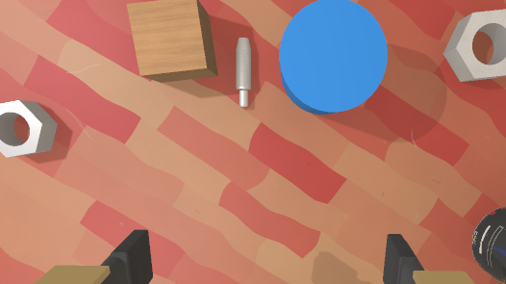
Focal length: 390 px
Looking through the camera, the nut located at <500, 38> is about 25.1 centimetres away.
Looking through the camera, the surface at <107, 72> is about 25.5 centimetres away.
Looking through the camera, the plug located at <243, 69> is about 24.9 centimetres away.
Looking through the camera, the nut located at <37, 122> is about 24.3 centimetres away.
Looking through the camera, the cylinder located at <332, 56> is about 20.1 centimetres away.
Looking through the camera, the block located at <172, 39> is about 21.8 centimetres away.
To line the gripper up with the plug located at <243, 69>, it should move 2.1 centimetres to the left and 7.5 centimetres up.
